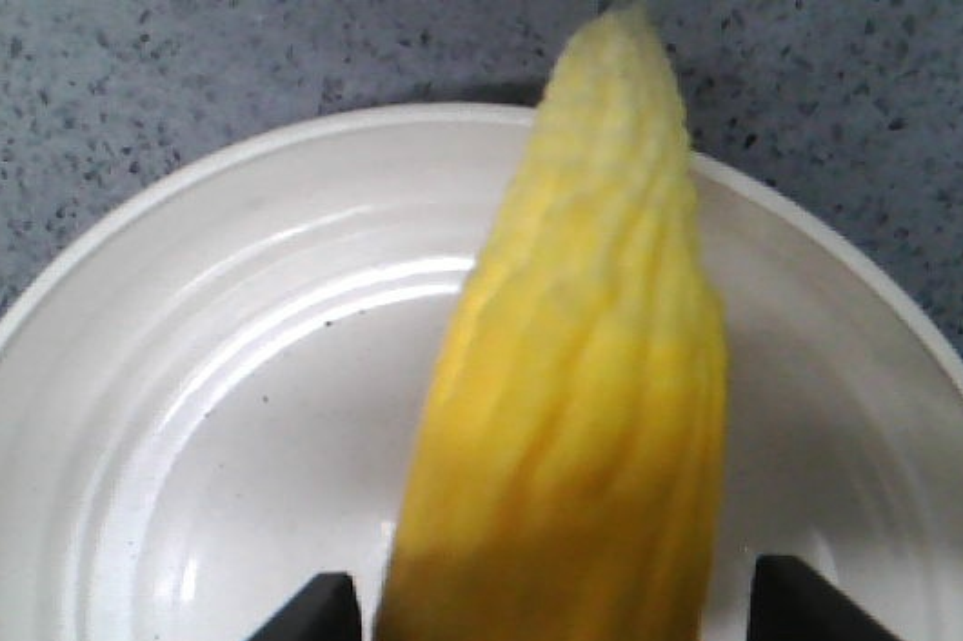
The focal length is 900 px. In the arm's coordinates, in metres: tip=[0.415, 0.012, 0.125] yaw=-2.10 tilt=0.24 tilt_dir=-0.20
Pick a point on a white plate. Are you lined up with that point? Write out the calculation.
White plate: at (213, 367)
Going straight down, the gripper lands at: (556, 625)
Error right in the picture ≈ -0.066 m
Error up in the picture ≈ 0.029 m
Picture right, in the arm's axes = (cos(yaw), sin(yaw)) = (cos(-2.10), sin(-2.10)) = (-0.505, -0.863)
Picture up, in the arm's axes = (-sin(yaw), cos(yaw)) = (0.863, -0.505)
Move = error right × picture right + error up × picture up = -0.066 × (-0.505, -0.863) + 0.029 × (0.863, -0.505) = (0.058, 0.042) m
Goal = tip + move = (0.415, 0.012) + (0.058, 0.042) = (0.473, 0.054) m
Length of the move = √(0.058² + 0.042²) = 0.072 m
Lined up (within 0.02 m)? 0.072 ≥ 0.02, so no
